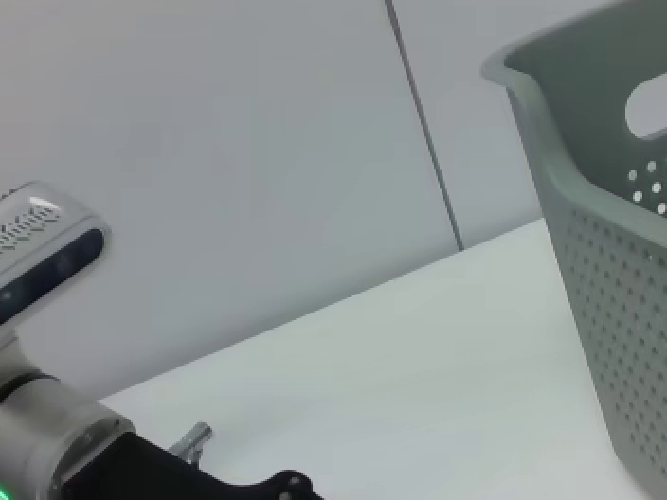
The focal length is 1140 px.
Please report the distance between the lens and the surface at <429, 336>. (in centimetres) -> 74.1 centimeters.
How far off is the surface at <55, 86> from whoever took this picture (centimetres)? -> 78.2 centimeters.
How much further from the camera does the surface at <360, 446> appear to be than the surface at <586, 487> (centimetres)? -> 10.8 centimeters.
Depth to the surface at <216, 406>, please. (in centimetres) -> 74.6 centimeters.
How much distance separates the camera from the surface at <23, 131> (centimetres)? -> 78.4 centimeters.
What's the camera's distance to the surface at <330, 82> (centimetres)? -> 82.2 centimeters.
